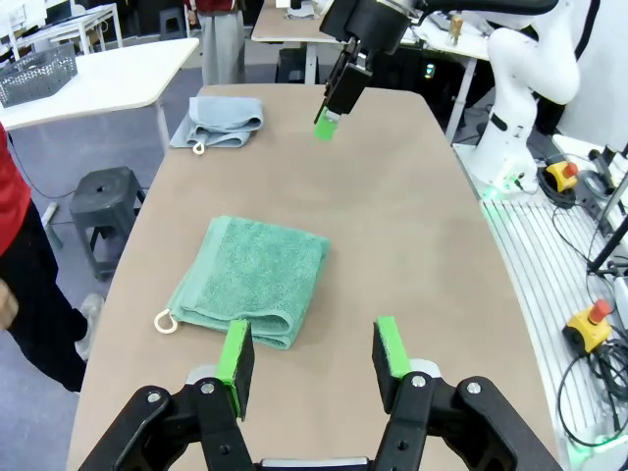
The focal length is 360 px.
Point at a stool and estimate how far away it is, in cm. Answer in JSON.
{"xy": [110, 196], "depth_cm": 125.2}
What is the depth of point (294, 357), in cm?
40.8
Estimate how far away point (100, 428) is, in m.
0.323
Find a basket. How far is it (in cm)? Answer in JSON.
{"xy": [39, 74], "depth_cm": 85.8}
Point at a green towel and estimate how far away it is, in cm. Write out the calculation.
Position in the image: (253, 282)
Opposite edges: (193, 262), (312, 295)
Span in the image = √((312 − 193)² + (295 − 262)²) = 123 px
Physical span ≈ 17.5 cm
Depth = focal length × physical span ÷ span in the image = 360 × 17.5 ÷ 123 = 51.2 cm
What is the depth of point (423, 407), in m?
0.087
